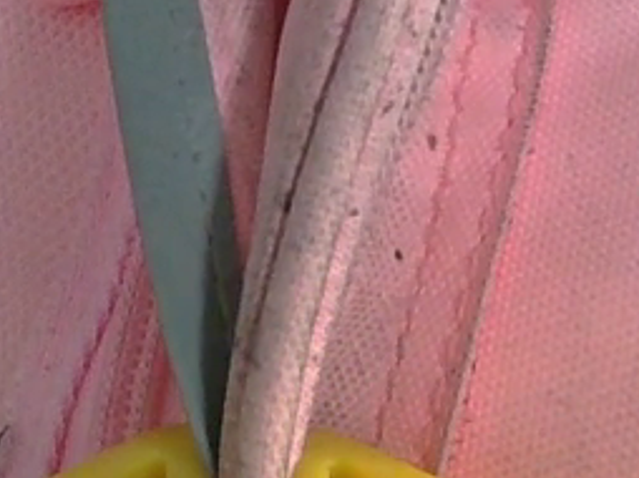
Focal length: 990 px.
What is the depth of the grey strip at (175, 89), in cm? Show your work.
Physical span: about 1.1 cm
Edge pixels: (117, 99), (214, 83)
Apparent span = sqrt((214 - 117)^2 + (99 - 83)^2) = 98 px
Depth = focal length * physical span / apparent span = 990 * 1.1 / 98 = 11.1 cm
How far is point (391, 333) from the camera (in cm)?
10.5
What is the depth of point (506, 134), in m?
0.116
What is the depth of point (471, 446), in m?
0.103
